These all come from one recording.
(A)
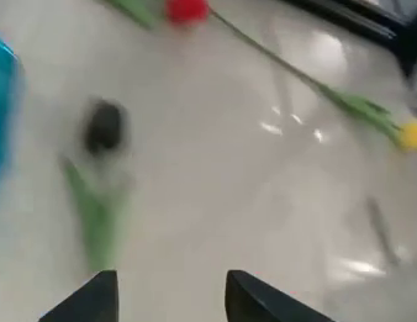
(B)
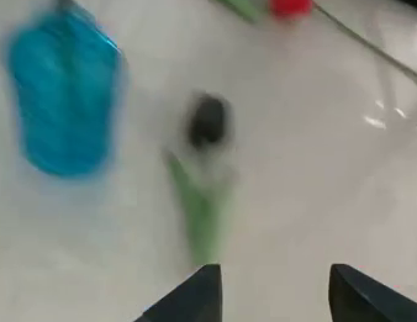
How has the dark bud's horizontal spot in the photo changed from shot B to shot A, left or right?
Left.
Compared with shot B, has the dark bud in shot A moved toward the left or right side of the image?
Left.
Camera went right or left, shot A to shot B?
Left.
